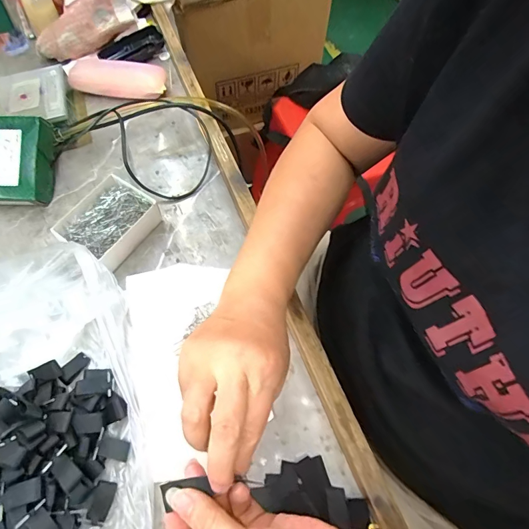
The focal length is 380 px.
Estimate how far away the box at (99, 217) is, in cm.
44.8
